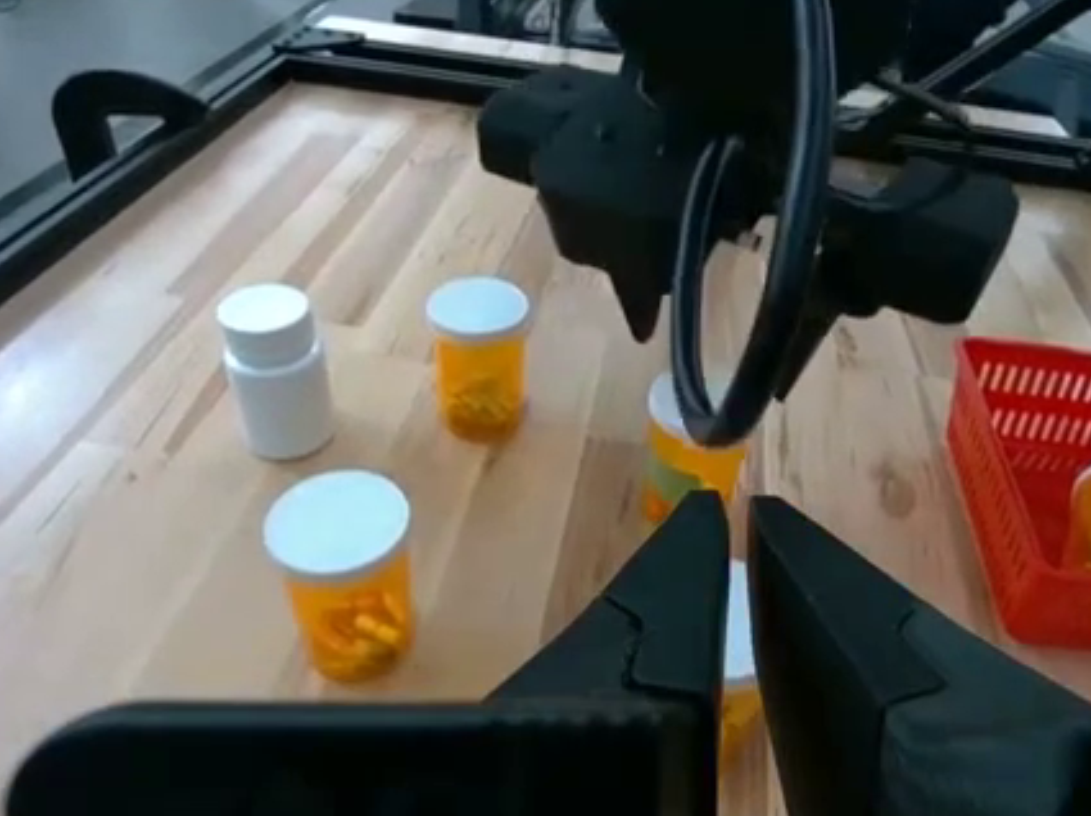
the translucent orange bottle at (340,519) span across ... 3.8 centimeters
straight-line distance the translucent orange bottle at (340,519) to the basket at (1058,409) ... 34.4 centimeters
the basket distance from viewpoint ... 42.2 centimeters
